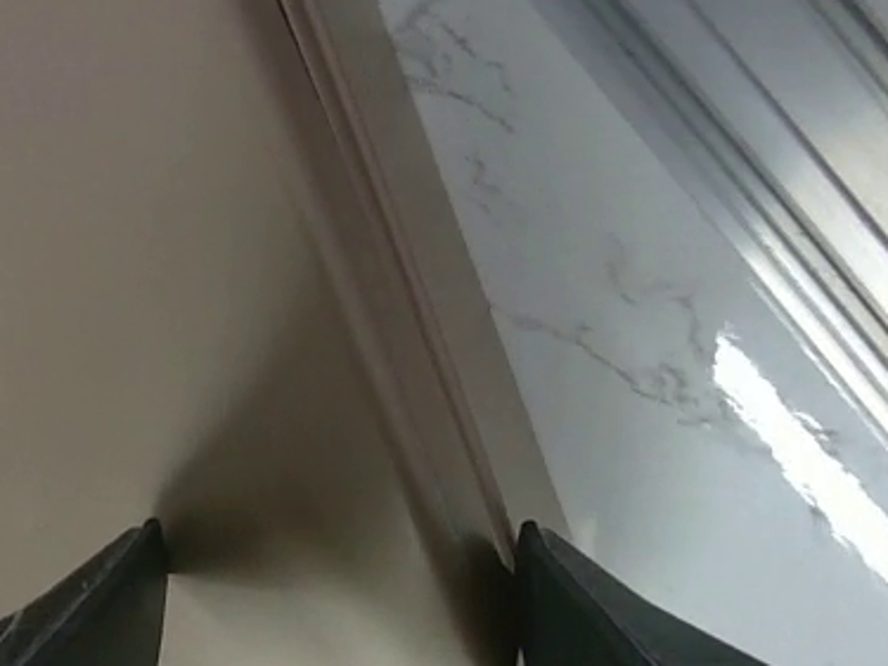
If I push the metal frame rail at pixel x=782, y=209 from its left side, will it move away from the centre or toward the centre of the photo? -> Away from the centre
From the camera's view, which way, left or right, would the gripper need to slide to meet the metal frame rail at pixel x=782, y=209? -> Right
